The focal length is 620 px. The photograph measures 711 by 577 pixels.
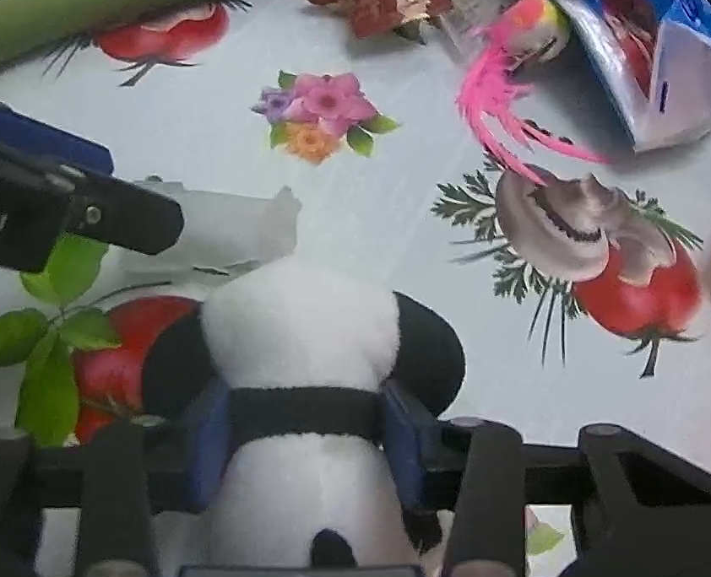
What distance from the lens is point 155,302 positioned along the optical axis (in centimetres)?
21.5

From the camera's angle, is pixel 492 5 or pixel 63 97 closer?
pixel 63 97

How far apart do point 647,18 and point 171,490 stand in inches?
11.43

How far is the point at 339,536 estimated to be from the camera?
115 mm

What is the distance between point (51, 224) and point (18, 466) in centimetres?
7.0

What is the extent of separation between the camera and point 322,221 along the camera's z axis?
242 mm

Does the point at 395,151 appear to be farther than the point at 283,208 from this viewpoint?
Yes

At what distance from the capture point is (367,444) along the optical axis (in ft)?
0.428

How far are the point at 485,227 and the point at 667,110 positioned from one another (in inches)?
4.16

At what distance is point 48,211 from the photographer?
12.6cm

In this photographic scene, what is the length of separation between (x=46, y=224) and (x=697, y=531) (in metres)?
0.134

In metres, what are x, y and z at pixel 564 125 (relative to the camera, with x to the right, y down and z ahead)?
(0.102, -0.077, 0.283)

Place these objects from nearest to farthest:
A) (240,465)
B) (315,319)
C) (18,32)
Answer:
(240,465)
(315,319)
(18,32)

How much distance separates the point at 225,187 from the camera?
0.243 meters

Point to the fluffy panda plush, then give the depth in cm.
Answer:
[305, 350], 14.6 cm

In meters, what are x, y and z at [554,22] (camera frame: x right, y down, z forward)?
(0.096, -0.123, 0.266)

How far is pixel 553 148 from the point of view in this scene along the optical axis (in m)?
0.275

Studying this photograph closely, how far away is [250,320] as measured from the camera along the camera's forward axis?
6.02 inches
